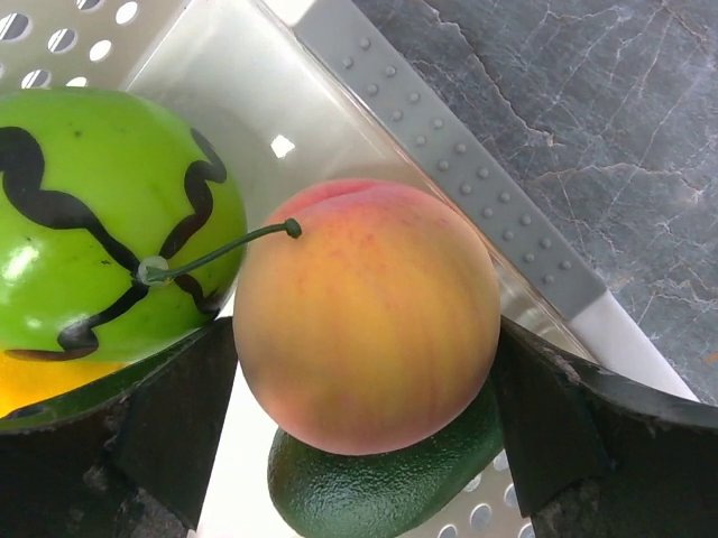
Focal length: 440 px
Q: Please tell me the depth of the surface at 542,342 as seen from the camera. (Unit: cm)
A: 11.4 cm
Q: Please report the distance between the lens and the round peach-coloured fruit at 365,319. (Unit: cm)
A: 10.0 cm
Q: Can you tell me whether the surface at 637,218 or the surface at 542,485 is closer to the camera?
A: the surface at 542,485
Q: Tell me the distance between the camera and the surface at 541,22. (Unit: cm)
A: 14.5 cm
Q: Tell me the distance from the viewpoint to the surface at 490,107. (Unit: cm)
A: 15.4 cm
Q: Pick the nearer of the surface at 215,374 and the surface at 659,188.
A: the surface at 215,374
